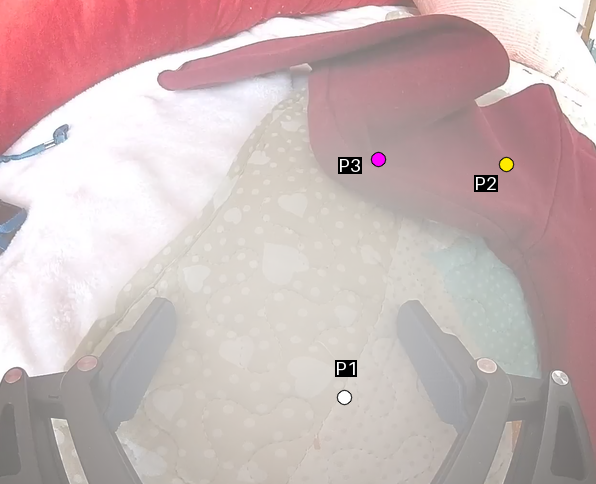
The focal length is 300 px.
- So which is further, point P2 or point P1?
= point P2
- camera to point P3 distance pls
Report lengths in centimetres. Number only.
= 12.7
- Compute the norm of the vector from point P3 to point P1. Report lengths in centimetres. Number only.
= 9.9
